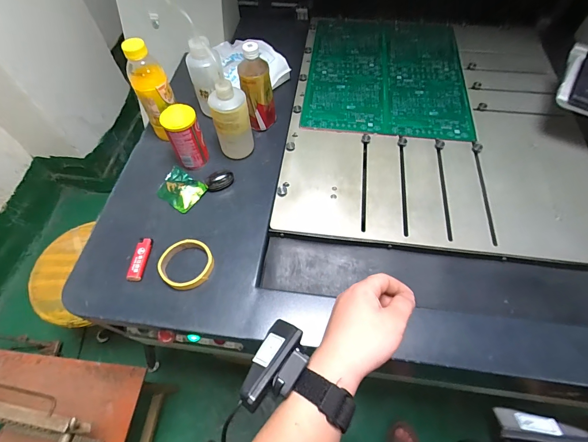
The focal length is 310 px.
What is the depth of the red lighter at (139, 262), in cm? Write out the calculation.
Edge pixels: (147, 237), (132, 281)
True size ≈ 8.3 cm
Size in pixels = √((147 − 132)² + (281 − 237)²) = 46 px
Depth = focal length × true size ÷ size in pixels = 310 × 8.3 ÷ 46 = 55.9 cm
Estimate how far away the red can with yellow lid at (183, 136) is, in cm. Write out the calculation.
Edge pixels: (171, 104), (202, 167)
True size ≈ 14.3 cm
Size in pixels = √((202 − 171)² + (167 − 104)²) = 70 px
Depth = focal length × true size ÷ size in pixels = 310 × 14.3 ÷ 70 = 63.3 cm
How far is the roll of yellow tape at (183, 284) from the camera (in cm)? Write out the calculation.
Edge pixels: (156, 265), (214, 265)
True size ≈ 10.1 cm
Size in pixels = 214 − 156 = 58 px
Depth = focal length × true size ÷ size in pixels = 310 × 10.1 ÷ 58 = 54.0 cm
